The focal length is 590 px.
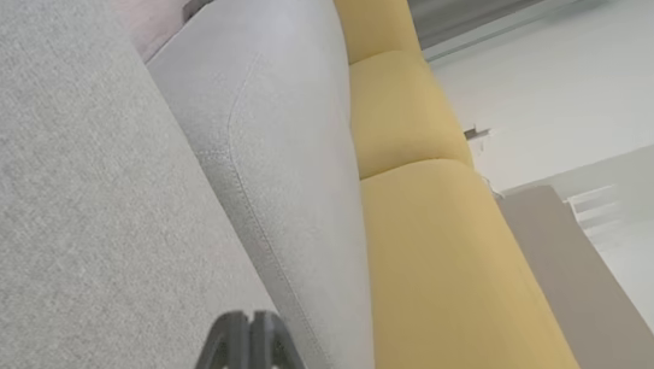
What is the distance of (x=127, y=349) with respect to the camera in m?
0.23

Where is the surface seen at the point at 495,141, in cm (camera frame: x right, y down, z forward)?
(65.0, -15.8, 246.6)

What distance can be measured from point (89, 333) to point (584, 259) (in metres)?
1.66

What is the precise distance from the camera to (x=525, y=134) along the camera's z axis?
2423 millimetres

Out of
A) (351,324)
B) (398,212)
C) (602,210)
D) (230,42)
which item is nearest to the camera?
(351,324)

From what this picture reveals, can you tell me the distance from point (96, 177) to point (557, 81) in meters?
2.77

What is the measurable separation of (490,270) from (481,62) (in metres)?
2.32

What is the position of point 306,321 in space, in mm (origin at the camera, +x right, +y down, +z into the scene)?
(-25, 171, 727)

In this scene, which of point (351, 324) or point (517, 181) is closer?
point (351, 324)

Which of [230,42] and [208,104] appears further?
[230,42]

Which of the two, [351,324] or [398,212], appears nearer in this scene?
[351,324]

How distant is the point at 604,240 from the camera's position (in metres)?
2.01

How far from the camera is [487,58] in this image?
3373 mm

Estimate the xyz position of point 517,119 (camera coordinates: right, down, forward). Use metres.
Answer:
(0.758, -0.249, 2.566)

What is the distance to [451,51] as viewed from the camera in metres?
3.73

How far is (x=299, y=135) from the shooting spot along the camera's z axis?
90.6cm

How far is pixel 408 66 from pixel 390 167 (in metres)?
0.82

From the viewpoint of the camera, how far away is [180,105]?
72.3 centimetres

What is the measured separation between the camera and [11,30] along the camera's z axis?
24.1 cm

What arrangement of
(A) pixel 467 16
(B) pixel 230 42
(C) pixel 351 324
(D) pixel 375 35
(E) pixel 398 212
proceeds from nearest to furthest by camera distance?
(C) pixel 351 324
(B) pixel 230 42
(E) pixel 398 212
(D) pixel 375 35
(A) pixel 467 16

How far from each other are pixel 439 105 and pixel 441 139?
0.987ft

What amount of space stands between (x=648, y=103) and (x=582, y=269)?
36.23 inches

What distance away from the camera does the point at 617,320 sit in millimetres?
1426
